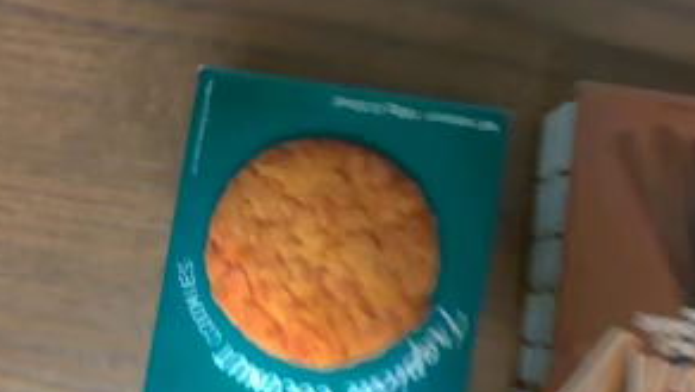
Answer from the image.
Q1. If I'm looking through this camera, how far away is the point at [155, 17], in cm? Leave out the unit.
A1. 24.3

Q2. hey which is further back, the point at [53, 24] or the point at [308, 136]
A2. point at [53, 24]

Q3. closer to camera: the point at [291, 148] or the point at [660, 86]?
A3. point at [291, 148]

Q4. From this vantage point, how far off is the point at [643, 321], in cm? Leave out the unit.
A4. 21.3

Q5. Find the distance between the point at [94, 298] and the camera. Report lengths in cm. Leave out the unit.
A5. 22.7

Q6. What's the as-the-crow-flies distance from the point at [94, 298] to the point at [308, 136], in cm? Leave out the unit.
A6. 8.6

